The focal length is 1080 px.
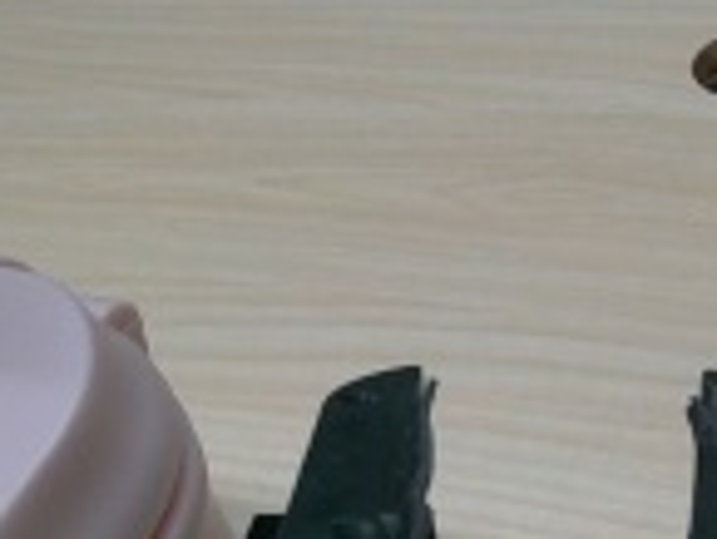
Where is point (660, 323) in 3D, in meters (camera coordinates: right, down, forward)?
(0.087, 0.016, 0.302)

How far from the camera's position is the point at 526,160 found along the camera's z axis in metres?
0.379

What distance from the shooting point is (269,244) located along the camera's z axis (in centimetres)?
38.0

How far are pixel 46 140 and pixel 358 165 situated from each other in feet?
0.498

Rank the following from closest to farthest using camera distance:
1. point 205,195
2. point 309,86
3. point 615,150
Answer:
point 615,150
point 205,195
point 309,86

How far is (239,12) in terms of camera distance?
1.730 ft

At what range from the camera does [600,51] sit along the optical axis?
16.56 inches

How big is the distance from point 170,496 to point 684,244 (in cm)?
23.0

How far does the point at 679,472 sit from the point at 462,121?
18.7 cm

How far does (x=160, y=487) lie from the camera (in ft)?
0.435

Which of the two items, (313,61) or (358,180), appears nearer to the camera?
(358,180)

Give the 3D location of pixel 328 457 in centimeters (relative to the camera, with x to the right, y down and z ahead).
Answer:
(-0.2, 1.5, 8.7)

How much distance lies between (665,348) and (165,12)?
34.1 cm

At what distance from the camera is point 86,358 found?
13.5cm

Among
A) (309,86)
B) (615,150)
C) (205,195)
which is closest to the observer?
(615,150)

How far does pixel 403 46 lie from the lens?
0.462 metres

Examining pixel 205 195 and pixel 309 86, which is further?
pixel 309 86

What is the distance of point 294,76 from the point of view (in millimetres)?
467

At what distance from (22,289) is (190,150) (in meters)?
0.295

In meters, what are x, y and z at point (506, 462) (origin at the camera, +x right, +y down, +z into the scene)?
(0.039, 0.051, 0.278)

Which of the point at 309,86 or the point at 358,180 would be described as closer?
the point at 358,180

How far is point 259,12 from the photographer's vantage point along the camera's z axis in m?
0.522

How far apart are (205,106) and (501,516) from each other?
0.258 metres
